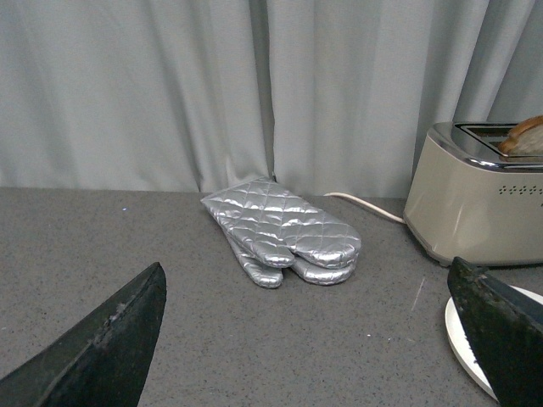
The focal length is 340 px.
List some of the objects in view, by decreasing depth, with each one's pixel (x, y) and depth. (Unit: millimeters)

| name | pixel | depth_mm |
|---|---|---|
| grey curtain | [321, 97] | 584 |
| silver oven mitt | [271, 225] | 546 |
| silver oven mitt | [264, 275] | 471 |
| beige toaster | [472, 201] | 449 |
| bread slice | [525, 138] | 431 |

